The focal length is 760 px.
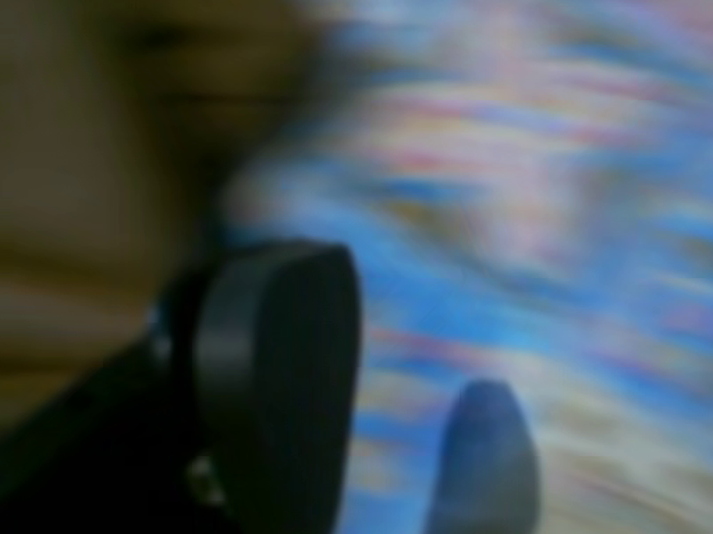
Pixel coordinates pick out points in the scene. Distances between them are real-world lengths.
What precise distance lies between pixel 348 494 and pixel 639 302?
0.082m

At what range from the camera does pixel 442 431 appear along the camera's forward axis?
17.5 cm

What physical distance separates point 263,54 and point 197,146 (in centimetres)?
3.5

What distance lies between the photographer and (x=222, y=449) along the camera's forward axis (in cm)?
8.0

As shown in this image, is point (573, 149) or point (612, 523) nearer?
point (612, 523)

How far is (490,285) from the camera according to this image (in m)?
0.185

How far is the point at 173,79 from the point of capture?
0.182 metres

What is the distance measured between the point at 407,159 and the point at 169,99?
55 millimetres

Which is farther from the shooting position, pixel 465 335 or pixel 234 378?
pixel 465 335

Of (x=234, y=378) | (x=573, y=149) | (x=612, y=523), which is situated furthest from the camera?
(x=573, y=149)

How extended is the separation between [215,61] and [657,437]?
0.132m

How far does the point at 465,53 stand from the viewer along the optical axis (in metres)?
0.206

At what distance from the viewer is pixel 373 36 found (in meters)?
0.212

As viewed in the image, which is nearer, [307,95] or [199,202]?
[199,202]

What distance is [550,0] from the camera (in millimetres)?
209

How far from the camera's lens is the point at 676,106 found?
19.3 centimetres

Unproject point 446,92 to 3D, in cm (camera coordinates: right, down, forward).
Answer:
(2.4, -4.5, 20.3)

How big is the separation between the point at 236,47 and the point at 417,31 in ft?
0.156

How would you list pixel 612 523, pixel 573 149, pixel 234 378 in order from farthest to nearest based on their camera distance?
pixel 573 149, pixel 612 523, pixel 234 378

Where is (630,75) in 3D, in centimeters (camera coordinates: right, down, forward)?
(7.3, -5.2, 19.8)

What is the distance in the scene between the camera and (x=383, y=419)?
0.178 metres

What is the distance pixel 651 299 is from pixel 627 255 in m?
0.013

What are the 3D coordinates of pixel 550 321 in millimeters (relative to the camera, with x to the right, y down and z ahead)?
(47, 13, 180)
